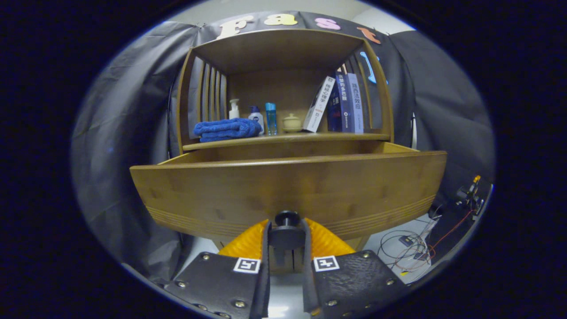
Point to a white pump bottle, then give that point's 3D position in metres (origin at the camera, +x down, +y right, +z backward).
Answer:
(233, 109), at (-0.269, -0.222, -0.540)

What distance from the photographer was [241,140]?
313 mm

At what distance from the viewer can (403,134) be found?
2.356 ft

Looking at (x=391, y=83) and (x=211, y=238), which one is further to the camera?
(x=391, y=83)

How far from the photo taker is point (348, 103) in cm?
42.9

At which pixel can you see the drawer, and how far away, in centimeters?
[288,188], 14.0 centimeters

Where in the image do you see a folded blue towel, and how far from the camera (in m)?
(227, 130), 0.345 m

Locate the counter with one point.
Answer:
(248, 142)

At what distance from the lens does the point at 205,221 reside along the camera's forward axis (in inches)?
6.19

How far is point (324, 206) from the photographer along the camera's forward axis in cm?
14.5

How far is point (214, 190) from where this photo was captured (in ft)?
0.468

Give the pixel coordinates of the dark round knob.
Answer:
(286, 218)

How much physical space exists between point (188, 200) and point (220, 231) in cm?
6.3

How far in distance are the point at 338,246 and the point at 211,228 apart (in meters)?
0.160

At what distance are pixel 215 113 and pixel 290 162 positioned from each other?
512mm

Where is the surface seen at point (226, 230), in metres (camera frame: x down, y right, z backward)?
(0.097, -0.078, -0.159)

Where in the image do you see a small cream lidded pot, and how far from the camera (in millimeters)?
(292, 123), 524 millimeters

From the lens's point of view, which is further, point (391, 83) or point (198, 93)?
point (391, 83)

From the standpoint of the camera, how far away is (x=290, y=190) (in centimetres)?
14.0

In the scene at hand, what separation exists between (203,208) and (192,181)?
0.040 m

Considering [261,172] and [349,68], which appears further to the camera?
[349,68]

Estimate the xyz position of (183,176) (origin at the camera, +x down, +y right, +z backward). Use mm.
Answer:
(15, -122, -139)

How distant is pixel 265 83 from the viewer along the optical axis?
1.876ft
